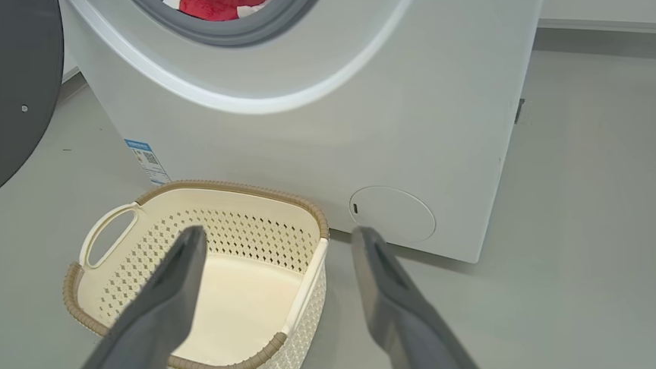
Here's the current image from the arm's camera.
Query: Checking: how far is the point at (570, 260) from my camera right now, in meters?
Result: Its depth is about 0.466 meters.
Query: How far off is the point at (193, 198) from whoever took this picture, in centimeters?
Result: The camera is 47.5 centimeters from the point at (193, 198).
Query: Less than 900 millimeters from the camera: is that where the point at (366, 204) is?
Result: yes
